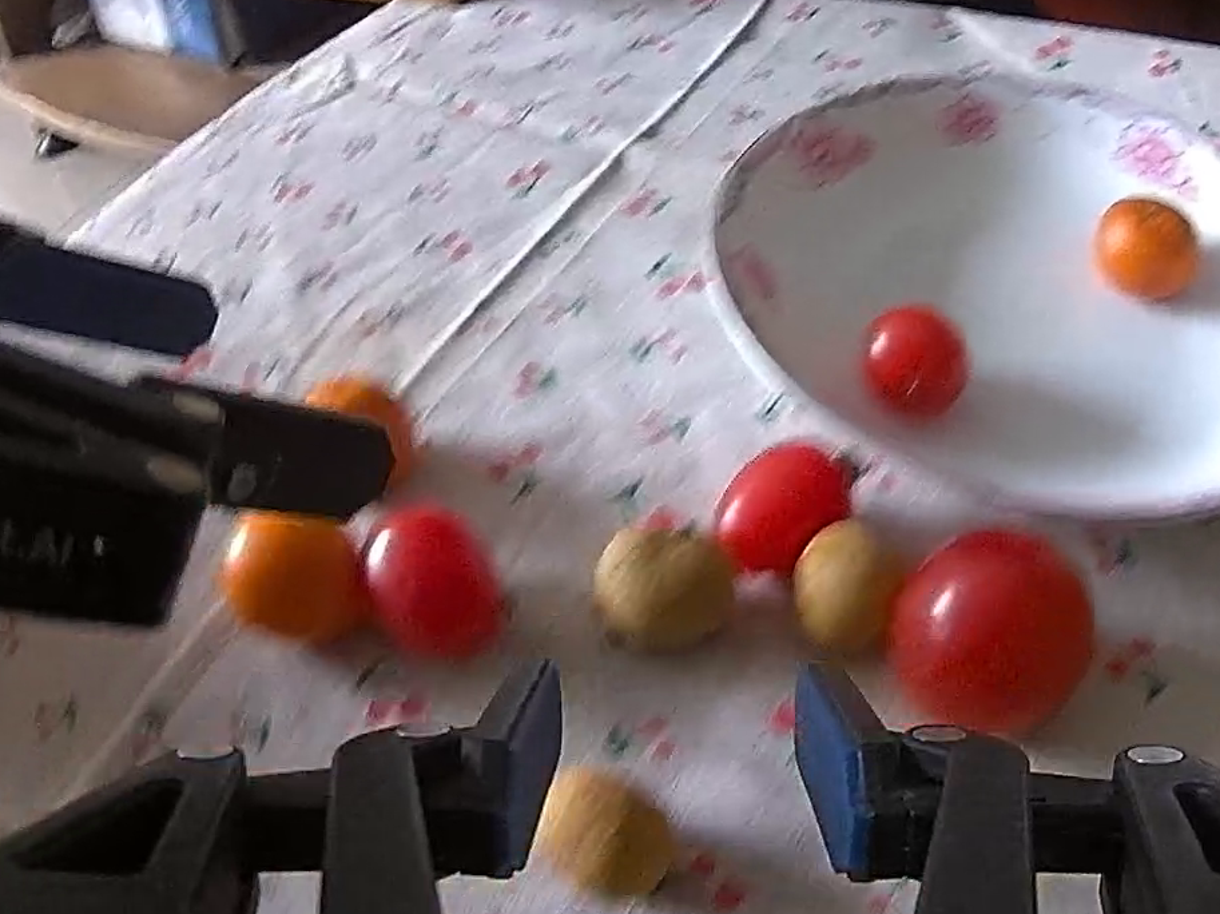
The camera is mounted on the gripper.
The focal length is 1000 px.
Between the small red tomato at x=425, y=565 and the large red tomato at x=989, y=626, what's the distance?
[A] 8 centimeters [B] 17 centimeters [C] 5 centimeters [D] 12 centimeters
-> [D] 12 centimeters
Does a 1.3 centimeters opening suffice to grasp the smaller red tomato at x=916, y=349 across its width?
[A] No [B] Yes
-> [A] No
Between the large red tomato at x=989, y=626 and the smaller red tomato at x=916, y=349, which is at greater depth?
[A] the smaller red tomato [B] the large red tomato
-> [A] the smaller red tomato
